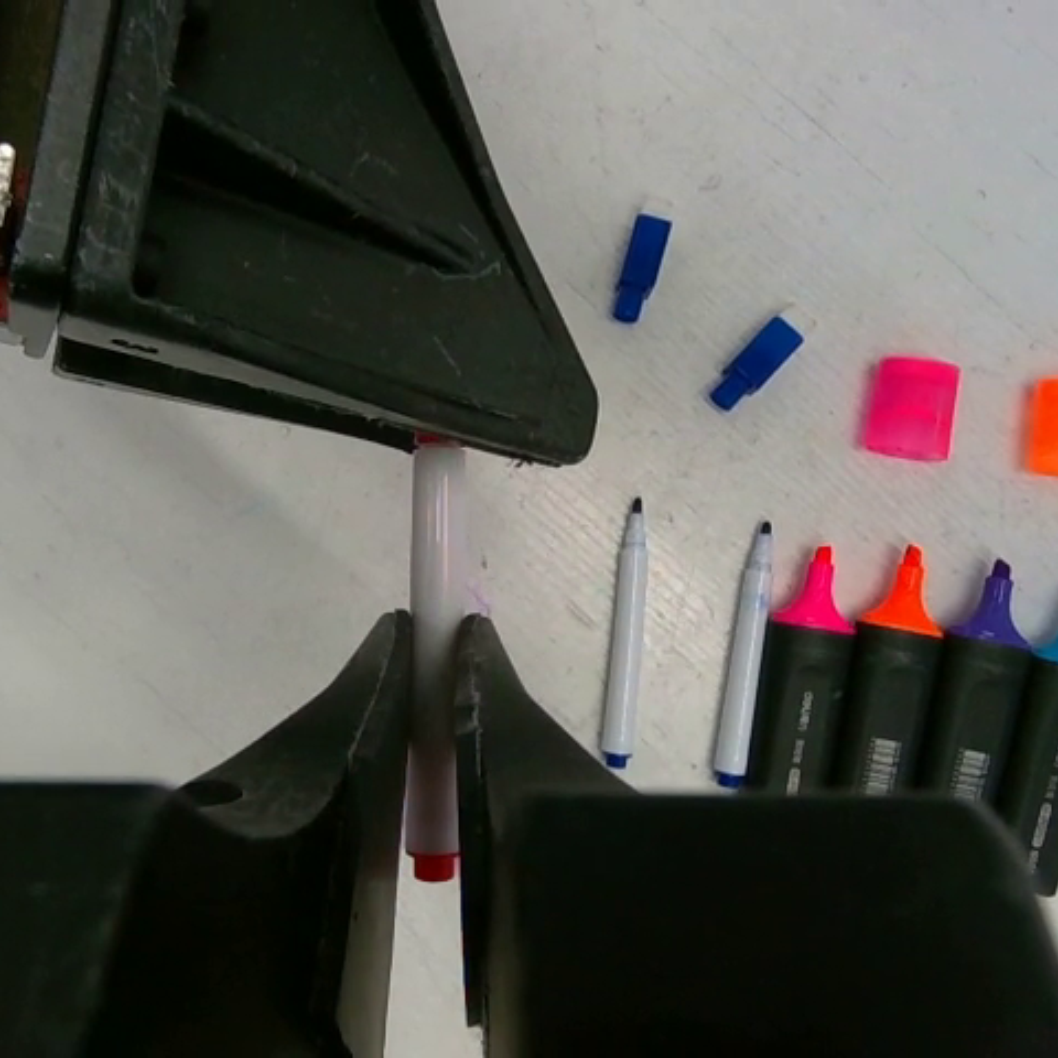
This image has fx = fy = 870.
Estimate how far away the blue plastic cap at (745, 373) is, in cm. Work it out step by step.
Real size ≈ 3.5 cm
Opposite edges: (715, 404), (793, 326)
Size in the image = √((793 - 715)² + (404 - 326)²) = 110 px
Depth = focal length × real size / size in the image = 870 × 3.5 / 110 = 27.7 cm
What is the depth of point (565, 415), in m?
0.14
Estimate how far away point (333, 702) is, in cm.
10.4
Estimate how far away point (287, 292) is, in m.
0.11
